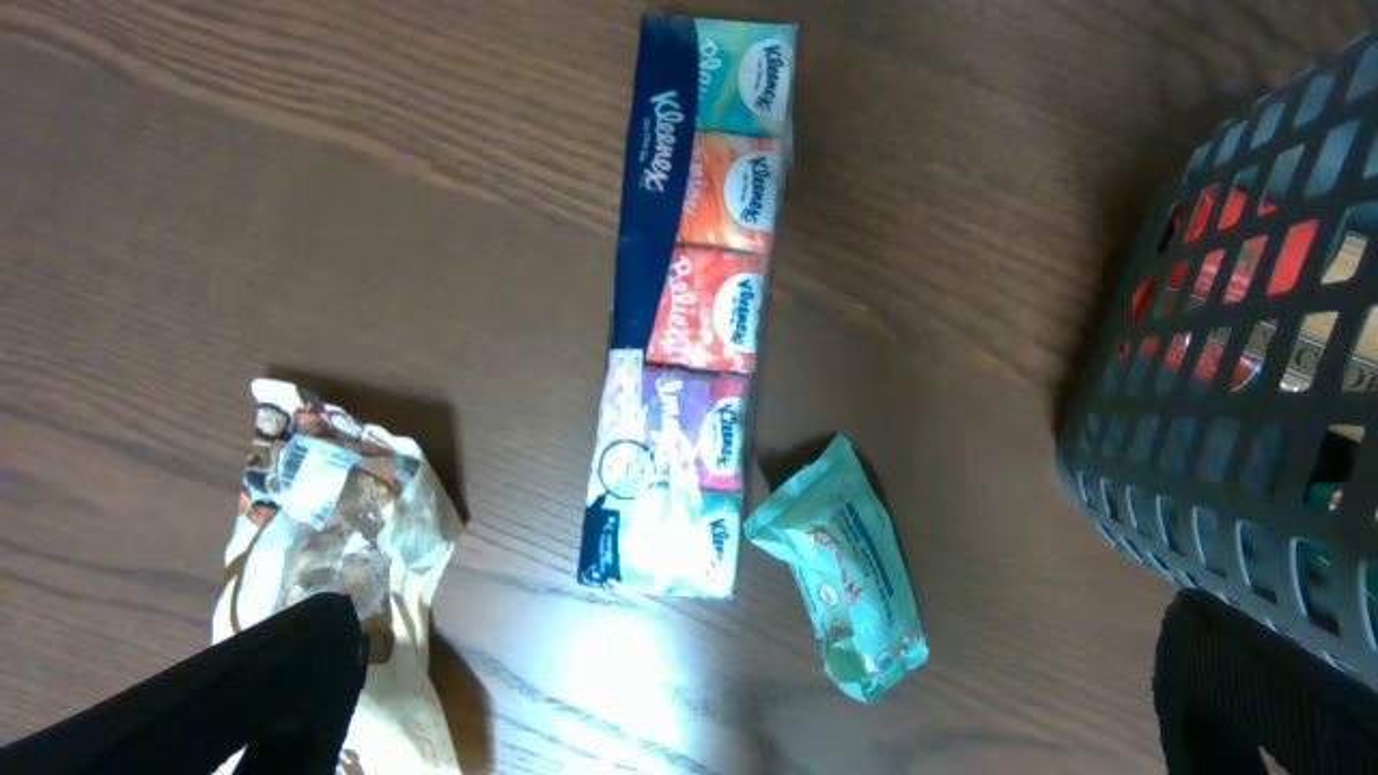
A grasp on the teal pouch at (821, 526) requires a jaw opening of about 5.5 centimeters.
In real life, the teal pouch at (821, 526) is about 11.5 centimeters long.
